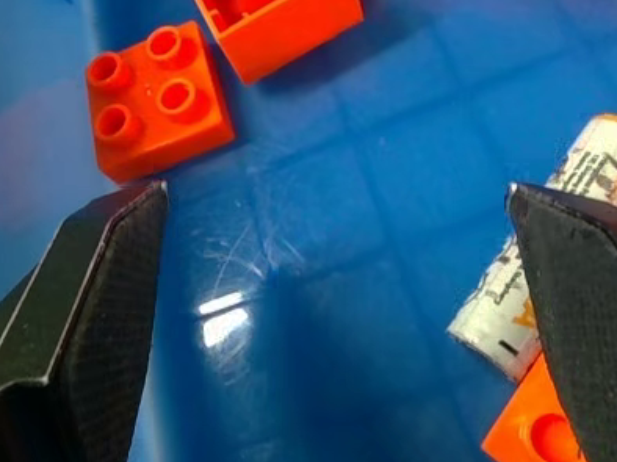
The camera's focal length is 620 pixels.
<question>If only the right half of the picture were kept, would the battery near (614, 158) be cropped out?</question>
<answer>no</answer>
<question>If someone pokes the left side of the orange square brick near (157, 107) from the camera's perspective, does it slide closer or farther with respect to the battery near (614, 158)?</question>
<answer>closer</answer>
